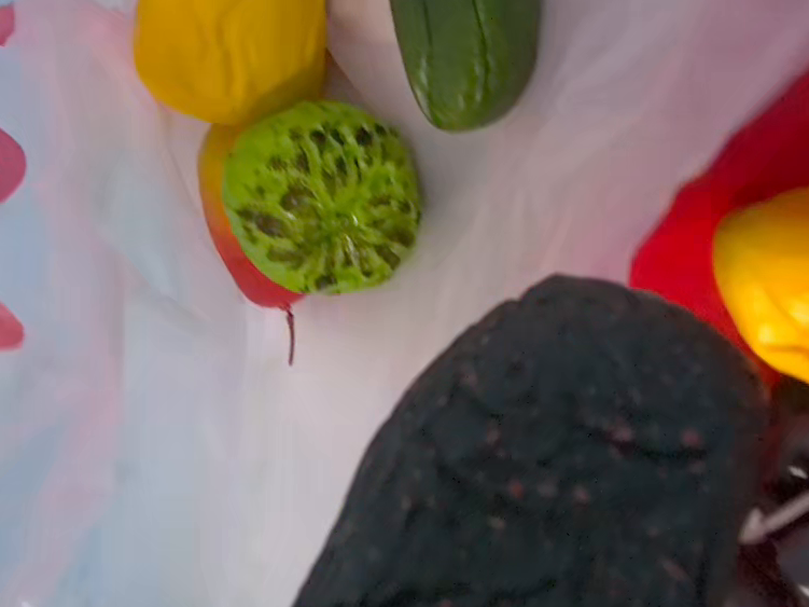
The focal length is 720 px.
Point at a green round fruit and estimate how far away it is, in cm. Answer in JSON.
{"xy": [318, 188], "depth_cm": 24.8}
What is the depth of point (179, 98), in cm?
27.5
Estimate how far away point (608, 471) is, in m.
0.078
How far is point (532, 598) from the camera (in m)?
0.074
